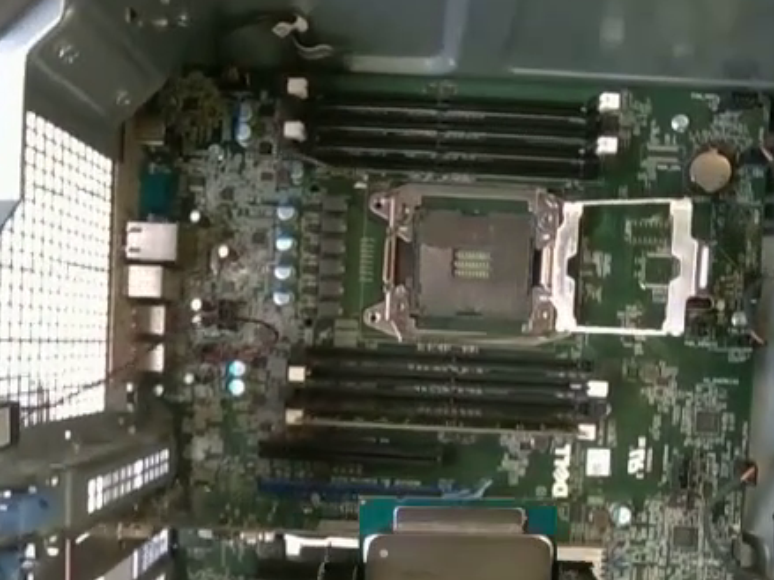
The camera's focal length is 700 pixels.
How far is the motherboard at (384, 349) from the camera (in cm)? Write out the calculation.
Physical span ≈ 29.1 cm
Edges: (170, 337), (752, 371)
Span in pixels = √((752 − 170)² + (371 − 337)²) = 583 px
Depth = focal length × physical span ÷ span in pixels = 700 × 29.1 ÷ 583 = 34.9 cm
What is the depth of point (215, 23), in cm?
29.8
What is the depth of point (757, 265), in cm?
34.7
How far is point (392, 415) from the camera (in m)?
0.346
